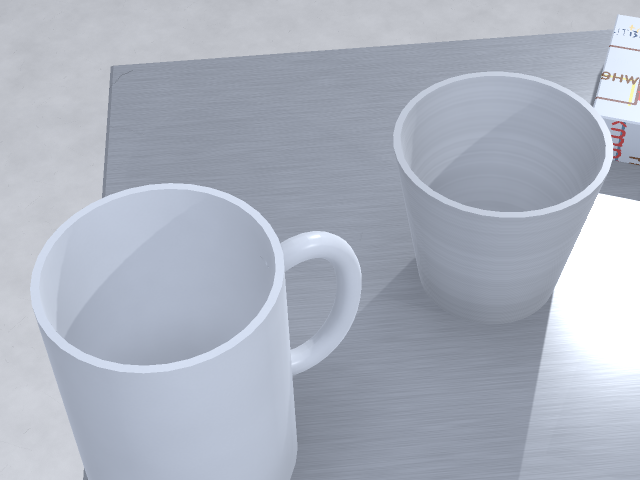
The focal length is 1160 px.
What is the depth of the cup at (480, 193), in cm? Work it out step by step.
Physical size ≈ 10.7 cm
Edges: (431, 299), (534, 77)
Size in the image = √((534 − 431)² + (299 − 77)²) = 245 px
Distance = focal length × physical size / size in the image = 1160 × 10.7 / 245 = 50.7 cm
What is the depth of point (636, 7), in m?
2.042
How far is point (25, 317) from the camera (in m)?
1.590
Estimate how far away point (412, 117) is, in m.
0.491
